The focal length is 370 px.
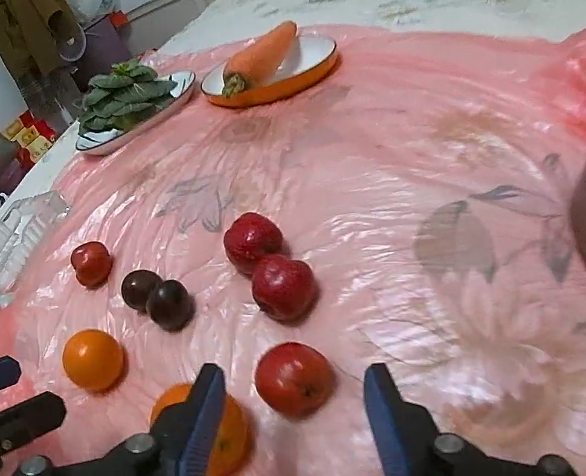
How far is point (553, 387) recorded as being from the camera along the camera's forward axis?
0.400ft

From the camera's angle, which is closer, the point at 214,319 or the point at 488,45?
the point at 214,319

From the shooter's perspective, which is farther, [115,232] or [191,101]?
[191,101]

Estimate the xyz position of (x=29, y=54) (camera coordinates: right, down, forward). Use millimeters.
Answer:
(-1187, -874, 1223)

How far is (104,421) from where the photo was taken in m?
0.17

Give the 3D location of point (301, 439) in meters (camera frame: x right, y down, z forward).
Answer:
(0.004, 0.084, 0.140)

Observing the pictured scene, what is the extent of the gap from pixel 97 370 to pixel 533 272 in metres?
0.25

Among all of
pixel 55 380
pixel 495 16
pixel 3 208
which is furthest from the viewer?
pixel 3 208

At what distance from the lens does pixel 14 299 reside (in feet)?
0.93

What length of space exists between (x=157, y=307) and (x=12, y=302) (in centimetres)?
21.4

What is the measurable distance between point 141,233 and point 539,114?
0.33m

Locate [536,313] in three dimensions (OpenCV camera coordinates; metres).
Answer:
(0.119, 0.034, 0.150)

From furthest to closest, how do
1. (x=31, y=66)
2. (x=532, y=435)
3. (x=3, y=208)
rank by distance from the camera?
(x=31, y=66), (x=3, y=208), (x=532, y=435)

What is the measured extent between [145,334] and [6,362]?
3.73 inches

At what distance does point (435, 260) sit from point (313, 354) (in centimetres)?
8.2

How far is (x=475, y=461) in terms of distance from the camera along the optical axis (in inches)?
2.46

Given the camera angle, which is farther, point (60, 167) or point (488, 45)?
point (60, 167)

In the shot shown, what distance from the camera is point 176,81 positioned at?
462 mm

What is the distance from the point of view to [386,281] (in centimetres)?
18.3

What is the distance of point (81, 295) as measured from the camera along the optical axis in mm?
251

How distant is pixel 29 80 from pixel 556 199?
2000mm

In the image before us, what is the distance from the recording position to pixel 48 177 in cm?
47.3

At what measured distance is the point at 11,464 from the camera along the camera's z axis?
0.511 feet
